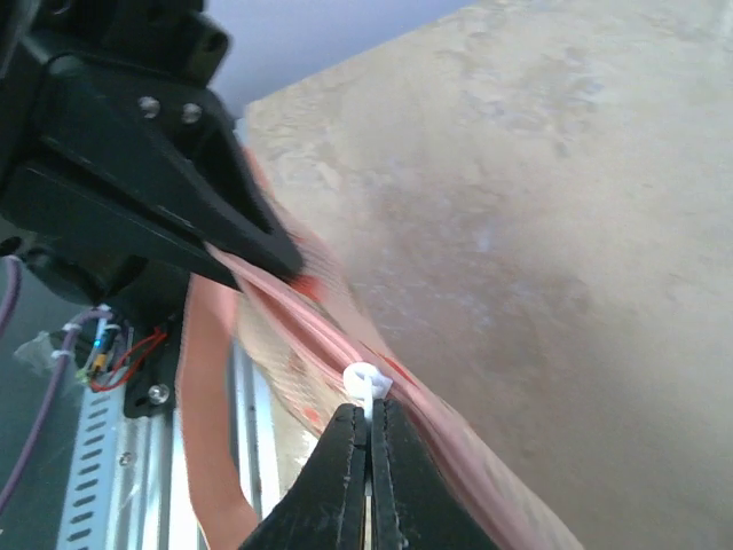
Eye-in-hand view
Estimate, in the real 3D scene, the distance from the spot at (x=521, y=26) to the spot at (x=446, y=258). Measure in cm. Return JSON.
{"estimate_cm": 29.4}

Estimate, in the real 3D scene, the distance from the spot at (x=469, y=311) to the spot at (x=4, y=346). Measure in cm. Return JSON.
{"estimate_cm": 44.8}

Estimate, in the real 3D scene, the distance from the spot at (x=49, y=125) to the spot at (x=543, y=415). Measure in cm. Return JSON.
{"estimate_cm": 26.0}

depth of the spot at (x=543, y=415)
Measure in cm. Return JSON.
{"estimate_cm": 25.6}

